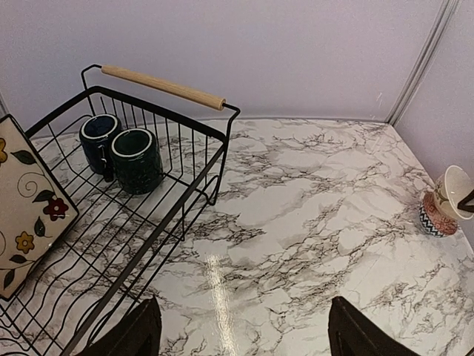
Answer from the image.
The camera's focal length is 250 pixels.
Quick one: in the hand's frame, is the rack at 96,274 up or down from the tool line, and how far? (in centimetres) down: 18.5cm
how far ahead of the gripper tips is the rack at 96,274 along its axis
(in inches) 7.1in
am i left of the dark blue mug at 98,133 no
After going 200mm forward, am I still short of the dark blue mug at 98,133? yes
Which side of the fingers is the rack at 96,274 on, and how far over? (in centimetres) left: 23.3cm
